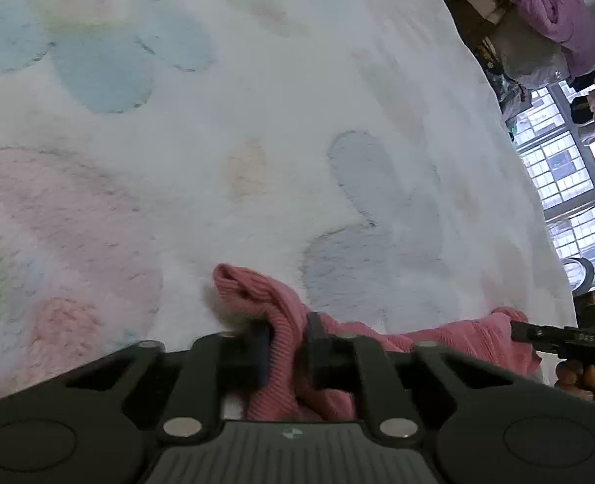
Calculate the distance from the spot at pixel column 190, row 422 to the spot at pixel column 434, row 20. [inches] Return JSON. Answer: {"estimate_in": 40.2}
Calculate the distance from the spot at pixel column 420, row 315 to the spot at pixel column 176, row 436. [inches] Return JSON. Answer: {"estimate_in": 7.9}
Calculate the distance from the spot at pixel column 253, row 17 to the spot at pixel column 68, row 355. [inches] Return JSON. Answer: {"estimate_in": 9.0}
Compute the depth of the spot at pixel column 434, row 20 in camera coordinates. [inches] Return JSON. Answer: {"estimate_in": 31.0}
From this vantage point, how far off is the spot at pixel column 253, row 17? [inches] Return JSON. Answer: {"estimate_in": 8.5}
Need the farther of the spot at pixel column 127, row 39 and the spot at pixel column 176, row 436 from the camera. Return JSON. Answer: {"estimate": "spot at pixel column 127, row 39"}
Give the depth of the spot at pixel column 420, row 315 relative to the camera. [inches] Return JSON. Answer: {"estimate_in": 9.0}
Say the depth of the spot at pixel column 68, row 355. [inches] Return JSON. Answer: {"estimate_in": 3.2}
